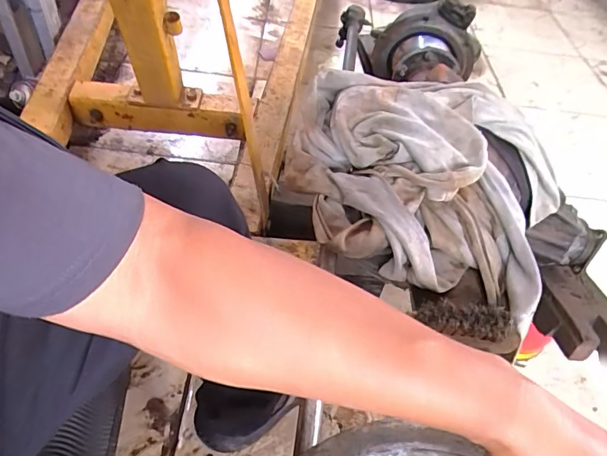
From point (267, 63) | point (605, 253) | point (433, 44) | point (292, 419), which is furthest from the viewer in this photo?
point (267, 63)

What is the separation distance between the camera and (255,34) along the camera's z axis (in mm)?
1340

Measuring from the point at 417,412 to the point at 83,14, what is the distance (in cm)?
112.5

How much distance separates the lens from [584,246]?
2.134ft

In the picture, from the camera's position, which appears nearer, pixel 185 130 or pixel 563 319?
pixel 563 319

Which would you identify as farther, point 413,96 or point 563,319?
point 563,319

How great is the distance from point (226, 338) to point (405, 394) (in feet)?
0.335

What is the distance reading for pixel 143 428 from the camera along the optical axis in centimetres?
68.3

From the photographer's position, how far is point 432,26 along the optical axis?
0.785m

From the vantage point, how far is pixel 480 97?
21.49 inches

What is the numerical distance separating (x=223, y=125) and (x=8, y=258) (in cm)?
77.4

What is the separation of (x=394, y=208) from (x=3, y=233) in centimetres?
36.3

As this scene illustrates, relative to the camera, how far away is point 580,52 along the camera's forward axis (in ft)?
4.705

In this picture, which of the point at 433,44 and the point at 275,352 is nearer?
the point at 275,352

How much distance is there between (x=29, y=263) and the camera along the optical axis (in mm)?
197

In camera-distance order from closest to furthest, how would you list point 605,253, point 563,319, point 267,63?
point 563,319 < point 605,253 < point 267,63

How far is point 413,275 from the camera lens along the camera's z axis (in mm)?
472

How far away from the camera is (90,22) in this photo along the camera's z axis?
1004 millimetres

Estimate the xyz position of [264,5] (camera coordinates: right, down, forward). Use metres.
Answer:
(-0.125, -0.715, 1.432)

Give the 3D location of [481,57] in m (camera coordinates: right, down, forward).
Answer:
(0.528, -0.507, 1.324)

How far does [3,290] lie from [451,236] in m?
0.428

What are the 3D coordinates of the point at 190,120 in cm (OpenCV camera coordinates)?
(-23.8, -22.6, 93.9)

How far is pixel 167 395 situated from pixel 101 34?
856mm
